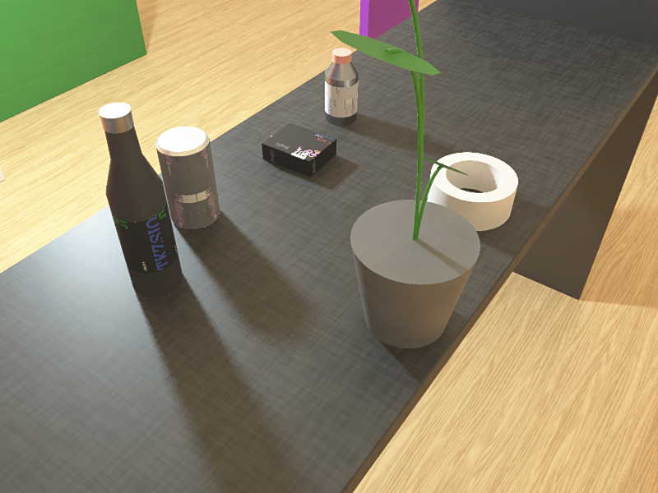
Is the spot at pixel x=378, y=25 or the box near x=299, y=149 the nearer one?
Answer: The box near x=299, y=149, by the look of it.
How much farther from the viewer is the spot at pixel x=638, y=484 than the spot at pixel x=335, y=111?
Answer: The gap is 308 mm.
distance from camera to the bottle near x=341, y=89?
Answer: 989 mm.
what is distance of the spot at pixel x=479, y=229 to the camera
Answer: Roughly 830 mm from the viewpoint.
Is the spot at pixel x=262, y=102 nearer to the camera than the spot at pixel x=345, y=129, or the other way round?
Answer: The spot at pixel x=345, y=129, I think.
